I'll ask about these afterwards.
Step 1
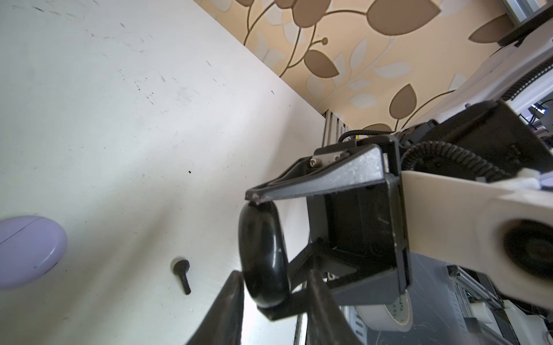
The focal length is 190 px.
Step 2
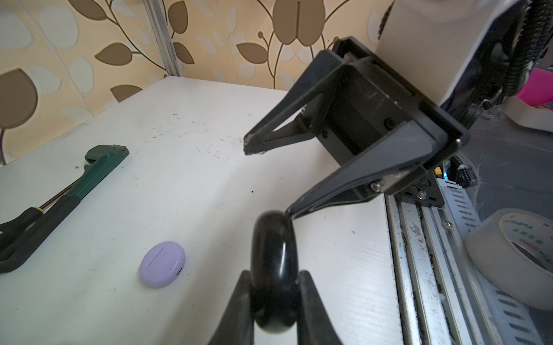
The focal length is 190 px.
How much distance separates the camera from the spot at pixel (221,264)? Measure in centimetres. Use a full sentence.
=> The depth of the spot at pixel (221,264) is 24.7 centimetres.
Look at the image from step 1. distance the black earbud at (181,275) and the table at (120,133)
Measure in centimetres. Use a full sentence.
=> A string stretched from the black earbud at (181,275) to the table at (120,133) would measure 17.8 centimetres.
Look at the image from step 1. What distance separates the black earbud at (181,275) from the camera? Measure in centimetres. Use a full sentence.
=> From where the picture was taken, the black earbud at (181,275) is about 20.0 centimetres away.
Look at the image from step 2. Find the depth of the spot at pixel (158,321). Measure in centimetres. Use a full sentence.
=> Relative to the camera, the spot at pixel (158,321) sits at a depth of 20.7 centimetres.
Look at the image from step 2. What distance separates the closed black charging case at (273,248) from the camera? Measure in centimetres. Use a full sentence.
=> The closed black charging case at (273,248) has a depth from the camera of 7.9 centimetres.
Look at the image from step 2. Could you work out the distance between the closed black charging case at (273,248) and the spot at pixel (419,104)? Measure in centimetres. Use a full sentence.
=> distance from the closed black charging case at (273,248) to the spot at pixel (419,104) is roughly 11.0 centimetres
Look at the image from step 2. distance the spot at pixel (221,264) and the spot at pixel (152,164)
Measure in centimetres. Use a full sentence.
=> The direct distance between the spot at pixel (221,264) and the spot at pixel (152,164) works out to 24.7 centimetres.
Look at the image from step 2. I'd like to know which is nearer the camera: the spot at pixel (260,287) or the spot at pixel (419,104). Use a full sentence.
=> Between the spot at pixel (260,287) and the spot at pixel (419,104), the lens is nearest to the spot at pixel (260,287).
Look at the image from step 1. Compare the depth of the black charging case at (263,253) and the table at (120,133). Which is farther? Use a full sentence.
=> Checking the black charging case at (263,253) against the table at (120,133), the farther from the camera turns out to be the table.
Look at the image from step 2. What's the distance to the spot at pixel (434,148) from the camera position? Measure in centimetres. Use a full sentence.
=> By my estimate, the spot at pixel (434,148) is 9.7 centimetres from the camera.
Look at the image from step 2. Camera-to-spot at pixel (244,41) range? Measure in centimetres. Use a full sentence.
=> From where the picture was taken, the spot at pixel (244,41) is about 62.6 centimetres away.
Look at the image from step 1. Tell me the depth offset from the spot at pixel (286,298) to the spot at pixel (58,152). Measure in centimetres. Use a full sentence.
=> The distance from the camera to the spot at pixel (58,152) exceeds that to the spot at pixel (286,298) by 10.5 centimetres.
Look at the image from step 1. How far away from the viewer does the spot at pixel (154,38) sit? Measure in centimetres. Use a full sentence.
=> The scene depth at the spot at pixel (154,38) is 34.8 centimetres.
